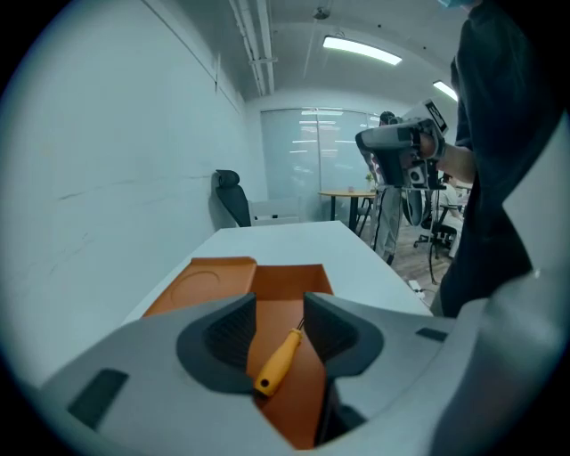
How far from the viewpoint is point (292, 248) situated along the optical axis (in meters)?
0.42

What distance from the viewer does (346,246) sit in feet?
1.29

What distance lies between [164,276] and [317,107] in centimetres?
324.4

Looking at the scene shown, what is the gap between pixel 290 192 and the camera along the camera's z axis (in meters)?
2.64

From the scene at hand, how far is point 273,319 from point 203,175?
1.06 metres

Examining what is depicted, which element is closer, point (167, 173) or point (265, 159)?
point (167, 173)

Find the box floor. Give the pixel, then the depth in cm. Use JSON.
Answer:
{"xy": [276, 294], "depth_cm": 23.2}

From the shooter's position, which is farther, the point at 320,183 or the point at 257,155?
the point at 320,183

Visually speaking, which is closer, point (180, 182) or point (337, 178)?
point (180, 182)

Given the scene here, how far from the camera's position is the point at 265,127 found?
7.163ft

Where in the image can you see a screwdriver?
[279,359]

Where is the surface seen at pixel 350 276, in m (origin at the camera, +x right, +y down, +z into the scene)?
(0.150, 0.108, 0.272)

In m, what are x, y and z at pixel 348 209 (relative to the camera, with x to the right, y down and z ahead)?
(1.373, -0.394, 2.645)

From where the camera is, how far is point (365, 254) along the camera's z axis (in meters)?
0.34

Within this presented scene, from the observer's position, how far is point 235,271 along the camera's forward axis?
8.55 inches

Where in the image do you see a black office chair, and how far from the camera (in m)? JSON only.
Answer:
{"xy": [233, 200], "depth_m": 1.158}

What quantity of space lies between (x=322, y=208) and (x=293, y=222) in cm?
204.8

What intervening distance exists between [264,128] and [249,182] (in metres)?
1.12

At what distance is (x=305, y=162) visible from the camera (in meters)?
2.44

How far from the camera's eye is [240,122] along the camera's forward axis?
1.72 meters
